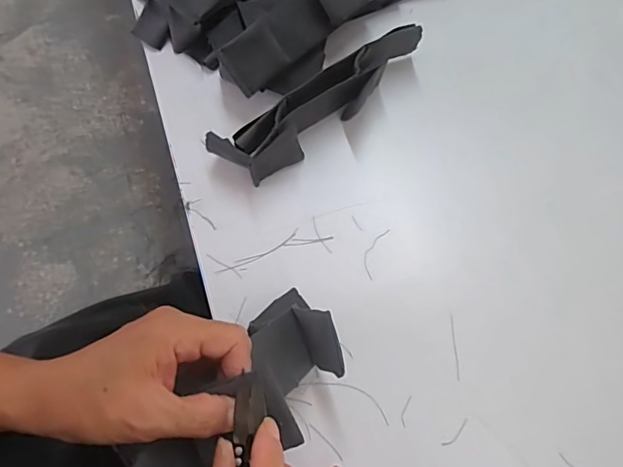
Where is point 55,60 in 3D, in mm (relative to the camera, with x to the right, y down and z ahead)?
(-828, -561, 1549)

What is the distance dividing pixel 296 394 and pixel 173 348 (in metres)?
0.149

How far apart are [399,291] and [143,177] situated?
1093mm

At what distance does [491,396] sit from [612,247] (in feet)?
0.519

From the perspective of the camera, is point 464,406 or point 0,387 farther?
point 464,406

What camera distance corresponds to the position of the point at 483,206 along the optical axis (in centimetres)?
39.7

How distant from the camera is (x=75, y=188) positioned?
1.353 meters

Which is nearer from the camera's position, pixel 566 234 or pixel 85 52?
pixel 566 234

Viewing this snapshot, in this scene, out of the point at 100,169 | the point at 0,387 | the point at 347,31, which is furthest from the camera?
the point at 100,169

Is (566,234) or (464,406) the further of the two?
(566,234)

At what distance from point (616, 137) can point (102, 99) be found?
141.2cm

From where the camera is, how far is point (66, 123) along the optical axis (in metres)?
1.430

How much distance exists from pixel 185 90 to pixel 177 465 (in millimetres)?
335

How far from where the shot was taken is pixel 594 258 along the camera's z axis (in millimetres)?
384

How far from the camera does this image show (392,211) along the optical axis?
397 mm

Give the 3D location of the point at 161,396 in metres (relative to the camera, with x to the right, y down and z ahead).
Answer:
(-0.071, 0.078, 0.233)

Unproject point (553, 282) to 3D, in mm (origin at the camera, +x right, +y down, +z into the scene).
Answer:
(191, 39, 379)

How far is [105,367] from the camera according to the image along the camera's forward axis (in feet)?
0.762

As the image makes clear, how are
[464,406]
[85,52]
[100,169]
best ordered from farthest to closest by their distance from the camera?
[85,52] > [100,169] > [464,406]

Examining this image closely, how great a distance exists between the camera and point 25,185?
137.1 cm

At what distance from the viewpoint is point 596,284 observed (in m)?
0.378

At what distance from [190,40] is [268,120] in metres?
0.138

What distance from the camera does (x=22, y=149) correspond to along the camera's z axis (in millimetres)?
1429
